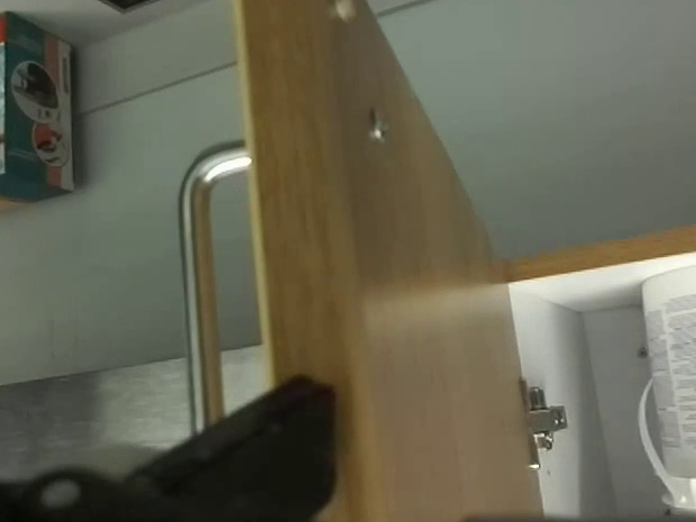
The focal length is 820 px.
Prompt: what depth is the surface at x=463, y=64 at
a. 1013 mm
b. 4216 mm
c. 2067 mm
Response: a. 1013 mm

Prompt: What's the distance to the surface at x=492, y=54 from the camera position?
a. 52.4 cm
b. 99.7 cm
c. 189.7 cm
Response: b. 99.7 cm

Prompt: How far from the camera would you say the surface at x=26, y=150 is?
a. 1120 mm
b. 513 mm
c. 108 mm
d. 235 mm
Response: a. 1120 mm

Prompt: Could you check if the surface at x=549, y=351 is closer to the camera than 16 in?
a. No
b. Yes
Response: a. No

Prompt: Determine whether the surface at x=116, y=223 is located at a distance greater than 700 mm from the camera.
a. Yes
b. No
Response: a. Yes

